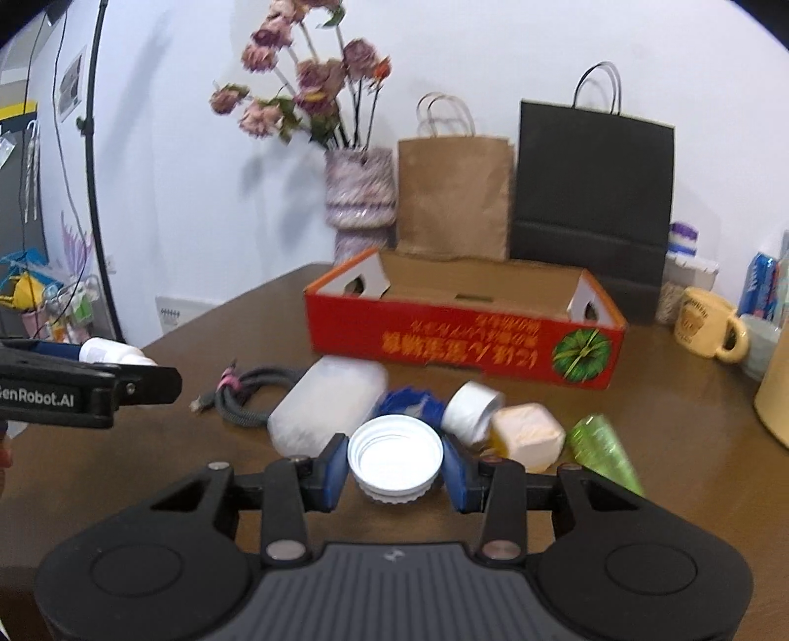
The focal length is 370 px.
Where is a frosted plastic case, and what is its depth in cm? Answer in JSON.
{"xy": [338, 395], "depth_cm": 26.1}
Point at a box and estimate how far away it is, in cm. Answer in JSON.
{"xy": [521, 319], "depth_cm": 31.6}
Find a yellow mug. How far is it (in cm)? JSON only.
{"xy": [705, 321], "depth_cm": 37.6}
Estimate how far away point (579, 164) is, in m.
0.44
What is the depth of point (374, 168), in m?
0.56
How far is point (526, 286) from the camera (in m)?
0.52
